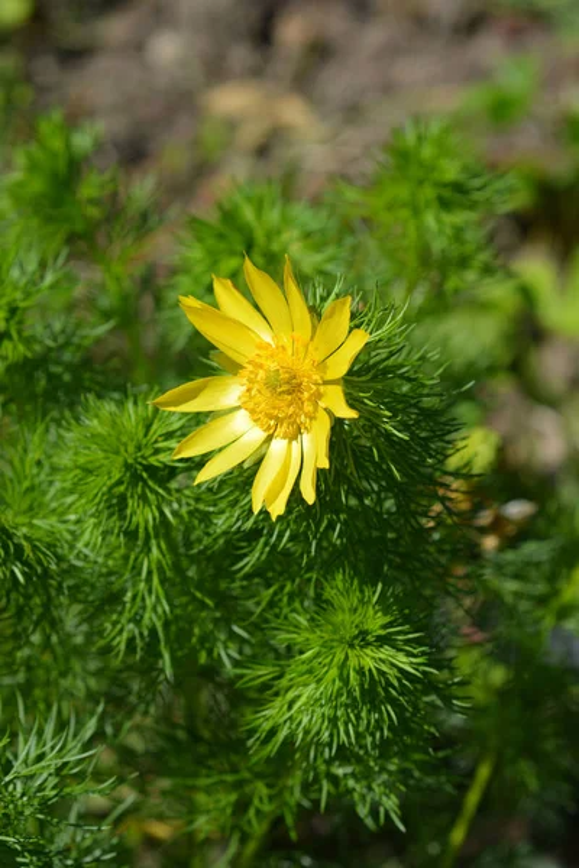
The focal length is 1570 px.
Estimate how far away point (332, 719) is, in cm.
35.4
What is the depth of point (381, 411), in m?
0.330
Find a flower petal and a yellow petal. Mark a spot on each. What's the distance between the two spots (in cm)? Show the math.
Flower petal: at (297, 304), depth ≈ 32.5 cm
Yellow petal: at (203, 395), depth ≈ 34.5 cm
Offset in the image plane ≈ 2.8 cm
Depth offset = 34.5 - 32.5 = 2.0 cm
Distance = √(offset in the image plane² + depth offset²) = √(2.8² + 2.0²) = 3.4 cm
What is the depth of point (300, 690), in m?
0.353
